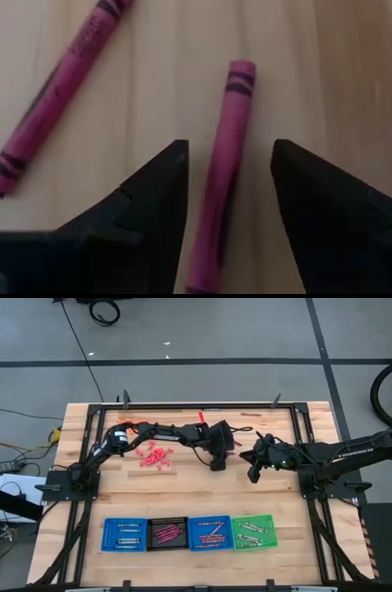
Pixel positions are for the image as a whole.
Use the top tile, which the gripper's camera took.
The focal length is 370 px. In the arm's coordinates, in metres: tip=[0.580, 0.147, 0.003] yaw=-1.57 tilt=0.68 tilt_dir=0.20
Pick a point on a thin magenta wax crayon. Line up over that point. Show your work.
Thin magenta wax crayon: pixel (223, 153)
Where the gripper would land: (239, 157)
Error right in the picture ~ -0.003 m
Error up in the picture ~ 0.000 m
Picture right, in the arm's axes = (cos(yaw), sin(yaw)) = (cos(-1.57), sin(-1.57)) = (0.001, -1.000)
Picture up, in the arm's axes = (-sin(yaw), cos(yaw)) = (1.000, 0.001)
Move = error right * picture right + error up * picture up = -0.003 * (0.001, -1.000) + 0.000 * (1.000, 0.001) = (0.000, 0.003) m
New position = tip + move = (0.580, 0.147) + (0.000, 0.003) = (0.580, 0.150) m
Length of the move = sqrt(0.000**2 + 0.003**2) = 0.003 m
Lined up before moving (within 0.02 m)? 0.003 < 0.02, so yes
